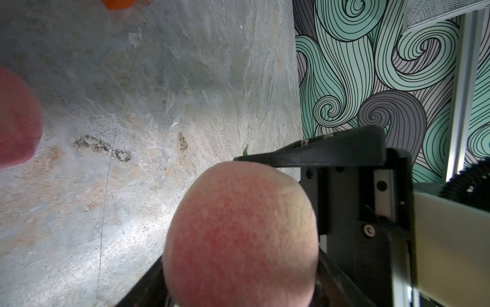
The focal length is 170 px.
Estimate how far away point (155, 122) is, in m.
0.25
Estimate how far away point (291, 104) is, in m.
0.60
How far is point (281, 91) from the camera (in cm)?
53.6
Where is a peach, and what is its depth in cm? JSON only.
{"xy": [240, 241], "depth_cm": 6.6}
